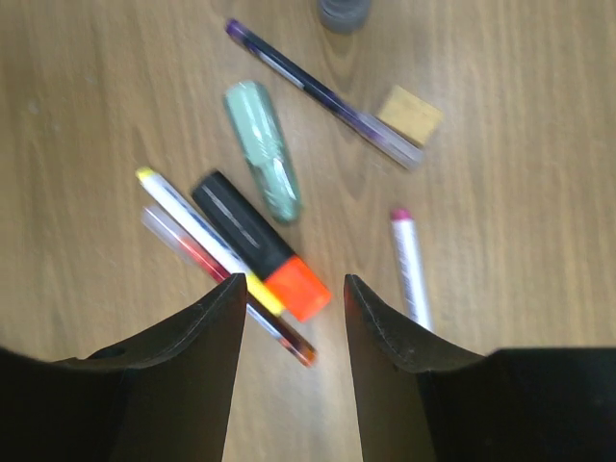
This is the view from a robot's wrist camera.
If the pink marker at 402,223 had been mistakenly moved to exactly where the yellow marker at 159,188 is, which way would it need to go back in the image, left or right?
Right.
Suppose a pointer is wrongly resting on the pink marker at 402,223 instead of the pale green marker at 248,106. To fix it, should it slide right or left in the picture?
Left.
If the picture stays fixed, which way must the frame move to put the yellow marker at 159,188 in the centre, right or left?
Left.
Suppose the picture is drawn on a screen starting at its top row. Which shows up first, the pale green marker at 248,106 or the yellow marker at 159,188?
The pale green marker.
